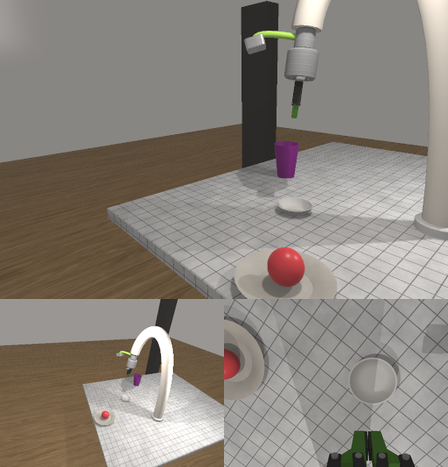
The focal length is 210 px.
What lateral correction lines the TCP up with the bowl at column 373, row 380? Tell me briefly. For the bowl at column 373, row 380: 2.2 centimetres right.
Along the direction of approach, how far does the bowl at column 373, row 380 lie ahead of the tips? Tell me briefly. 21.5 centimetres ahead.
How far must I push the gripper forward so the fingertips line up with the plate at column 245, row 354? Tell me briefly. Roughly 25.0 centimetres.
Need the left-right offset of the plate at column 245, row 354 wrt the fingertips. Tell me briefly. 21.9 centimetres left.
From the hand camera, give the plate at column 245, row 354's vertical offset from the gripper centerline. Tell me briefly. That's 0.5 centimetres up, gripper frame.
